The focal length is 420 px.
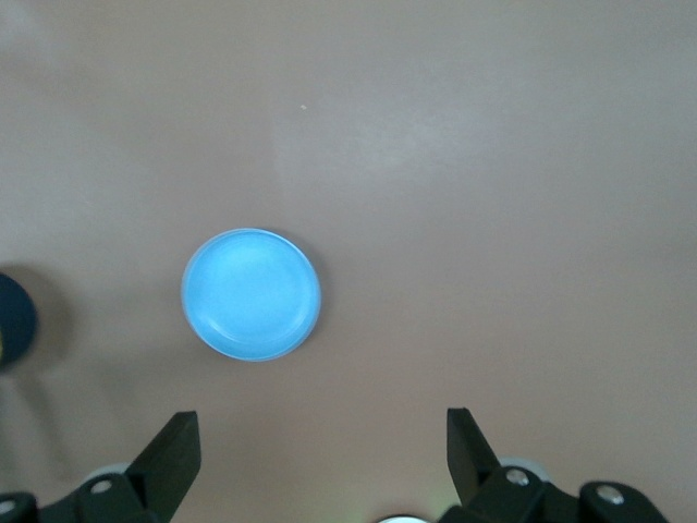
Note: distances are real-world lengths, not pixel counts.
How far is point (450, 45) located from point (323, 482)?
707 millimetres

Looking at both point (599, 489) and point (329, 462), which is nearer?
point (599, 489)

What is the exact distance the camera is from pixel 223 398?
668 millimetres

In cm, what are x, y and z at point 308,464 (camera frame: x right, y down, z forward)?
(-7.0, 33.3, 69.3)

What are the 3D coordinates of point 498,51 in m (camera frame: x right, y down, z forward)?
(0.209, -0.301, 0.595)

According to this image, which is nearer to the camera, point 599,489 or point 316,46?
point 599,489

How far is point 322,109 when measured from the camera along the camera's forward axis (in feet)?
1.968

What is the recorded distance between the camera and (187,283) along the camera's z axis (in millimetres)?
616

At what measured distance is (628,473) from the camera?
717 millimetres

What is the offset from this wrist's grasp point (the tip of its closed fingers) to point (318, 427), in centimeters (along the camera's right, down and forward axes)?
(-4.2, 20.7, 51.8)

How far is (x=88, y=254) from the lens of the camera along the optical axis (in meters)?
0.622

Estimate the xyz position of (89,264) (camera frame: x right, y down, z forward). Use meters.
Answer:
(-0.391, 0.002, 0.625)

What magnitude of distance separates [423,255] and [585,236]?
253mm

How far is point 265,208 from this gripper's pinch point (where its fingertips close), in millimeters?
491

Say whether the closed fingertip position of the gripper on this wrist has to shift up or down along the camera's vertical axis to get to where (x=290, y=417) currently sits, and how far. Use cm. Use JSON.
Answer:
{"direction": "down", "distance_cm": 18.9}

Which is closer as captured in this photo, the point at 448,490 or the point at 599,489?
the point at 599,489

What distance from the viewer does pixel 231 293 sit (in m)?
0.634

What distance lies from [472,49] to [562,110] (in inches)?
6.30

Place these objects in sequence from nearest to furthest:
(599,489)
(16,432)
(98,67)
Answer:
(599,489), (98,67), (16,432)

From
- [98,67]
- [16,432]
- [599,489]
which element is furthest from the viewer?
[16,432]

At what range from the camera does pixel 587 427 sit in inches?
27.54

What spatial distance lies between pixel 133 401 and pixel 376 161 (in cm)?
53.2

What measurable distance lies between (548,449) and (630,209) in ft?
1.351

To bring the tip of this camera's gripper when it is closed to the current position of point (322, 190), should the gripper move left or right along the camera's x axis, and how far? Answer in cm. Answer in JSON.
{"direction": "left", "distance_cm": 3.1}

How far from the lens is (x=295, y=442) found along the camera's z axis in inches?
26.98

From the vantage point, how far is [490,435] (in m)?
0.695

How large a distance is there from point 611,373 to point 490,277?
266 millimetres
